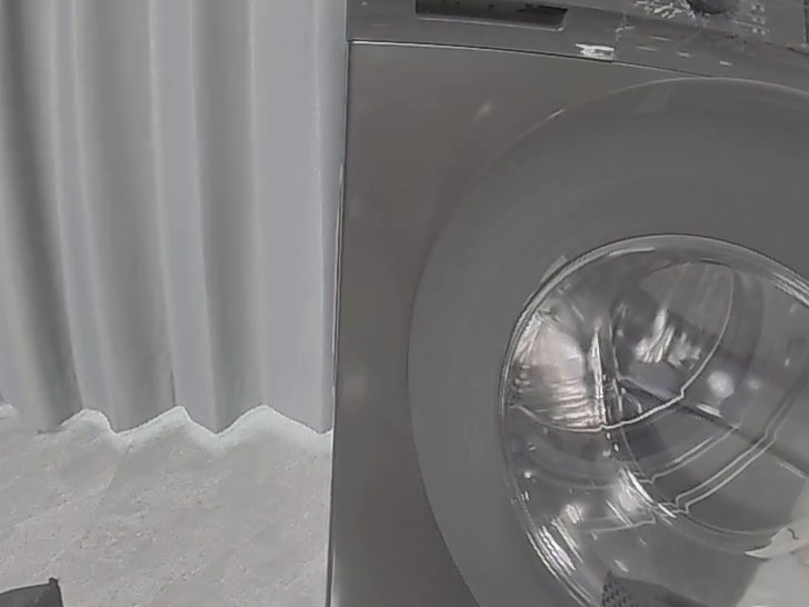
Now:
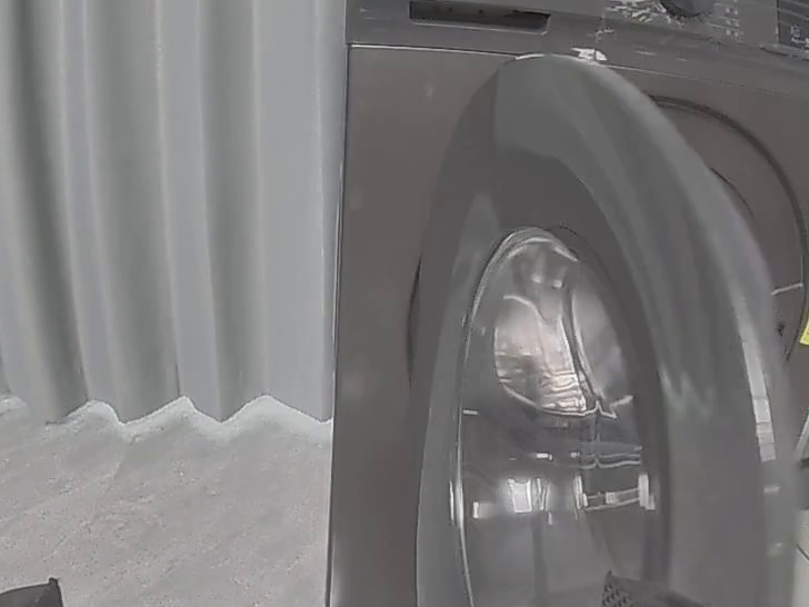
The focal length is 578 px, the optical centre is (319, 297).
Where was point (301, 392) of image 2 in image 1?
[300, 403]
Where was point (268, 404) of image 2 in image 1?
[266, 414]
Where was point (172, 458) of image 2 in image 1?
[167, 470]
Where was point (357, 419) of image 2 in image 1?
[356, 431]
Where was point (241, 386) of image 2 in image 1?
[238, 396]
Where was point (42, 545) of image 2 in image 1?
[33, 561]
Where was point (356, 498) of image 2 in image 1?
[356, 521]
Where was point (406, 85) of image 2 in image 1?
[413, 84]
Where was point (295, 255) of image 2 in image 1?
[293, 260]
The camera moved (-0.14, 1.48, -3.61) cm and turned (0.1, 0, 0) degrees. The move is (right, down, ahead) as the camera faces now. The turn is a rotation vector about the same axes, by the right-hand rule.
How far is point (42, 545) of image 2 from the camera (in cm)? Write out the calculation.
In image 1: (33, 561)
Lens distortion: too large to triangulate
Estimated depth ≈ 83.5 cm
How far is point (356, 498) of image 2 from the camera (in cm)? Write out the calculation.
In image 1: (356, 521)
Lens distortion: too large to triangulate
Estimated depth ≈ 62.7 cm
